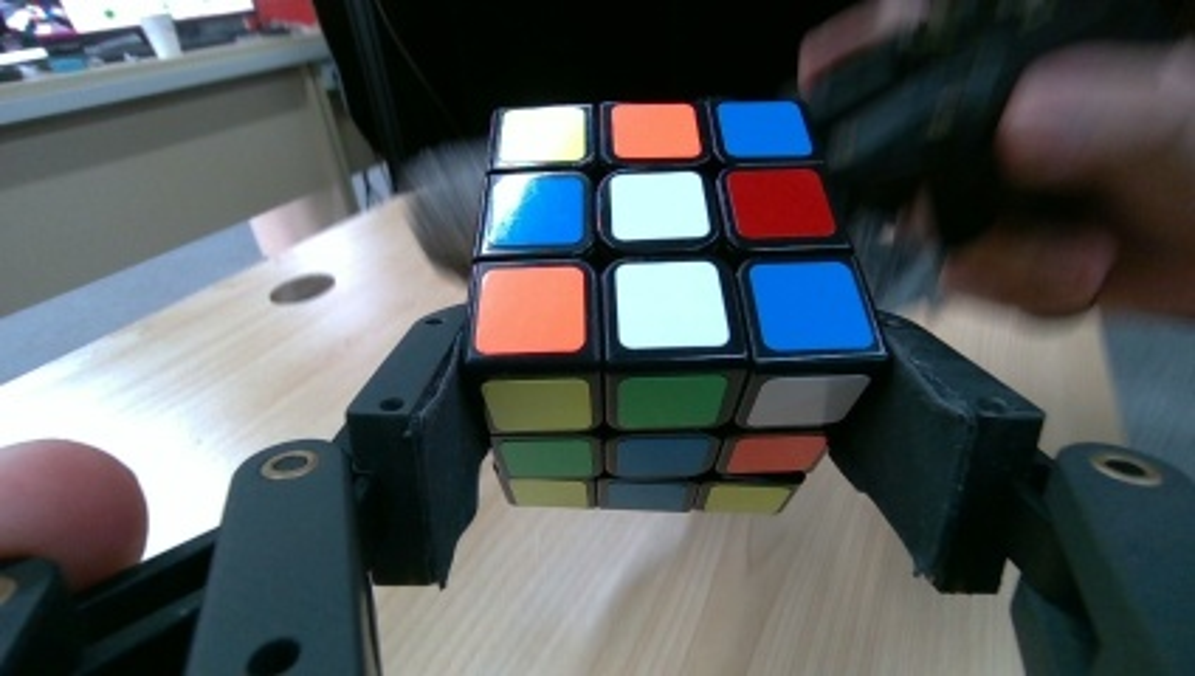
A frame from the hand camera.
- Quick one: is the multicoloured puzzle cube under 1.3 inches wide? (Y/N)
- N
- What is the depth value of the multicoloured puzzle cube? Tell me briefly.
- 3.3 inches.
